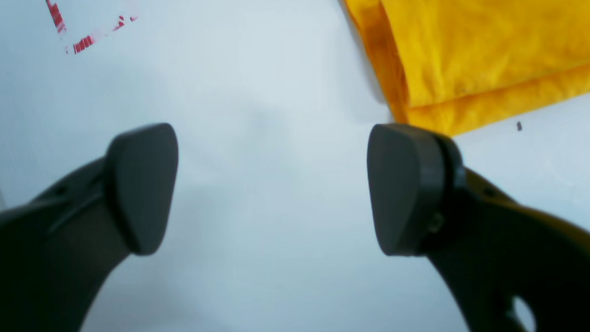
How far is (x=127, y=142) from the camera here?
0.08 meters

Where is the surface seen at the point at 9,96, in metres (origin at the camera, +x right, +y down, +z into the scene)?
(-0.283, -0.069, 0.286)

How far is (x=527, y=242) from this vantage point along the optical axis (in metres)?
0.06

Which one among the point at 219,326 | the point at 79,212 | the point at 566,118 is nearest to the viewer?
the point at 79,212

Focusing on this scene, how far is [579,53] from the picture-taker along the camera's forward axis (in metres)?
0.17

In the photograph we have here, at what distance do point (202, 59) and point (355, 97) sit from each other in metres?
0.12

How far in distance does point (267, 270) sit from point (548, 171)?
0.19 m

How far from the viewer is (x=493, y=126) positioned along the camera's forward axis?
0.628 ft

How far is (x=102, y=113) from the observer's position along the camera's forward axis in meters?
0.26

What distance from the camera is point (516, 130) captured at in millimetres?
189

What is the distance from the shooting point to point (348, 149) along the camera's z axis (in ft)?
0.69

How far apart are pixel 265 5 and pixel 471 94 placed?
0.14 metres

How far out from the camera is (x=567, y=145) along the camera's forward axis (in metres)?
0.18

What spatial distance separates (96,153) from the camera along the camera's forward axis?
26.8 cm

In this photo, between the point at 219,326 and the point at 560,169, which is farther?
the point at 219,326

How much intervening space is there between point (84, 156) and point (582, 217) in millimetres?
375

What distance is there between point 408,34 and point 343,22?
0.05 metres

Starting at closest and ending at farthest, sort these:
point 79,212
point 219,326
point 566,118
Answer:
1. point 79,212
2. point 566,118
3. point 219,326

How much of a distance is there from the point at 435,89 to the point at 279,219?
0.13 m

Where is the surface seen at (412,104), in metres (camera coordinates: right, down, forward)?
(0.067, -0.035, 0.178)

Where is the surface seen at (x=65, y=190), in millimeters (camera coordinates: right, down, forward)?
(-54, 6, 69)

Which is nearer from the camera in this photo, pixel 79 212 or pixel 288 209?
pixel 79 212
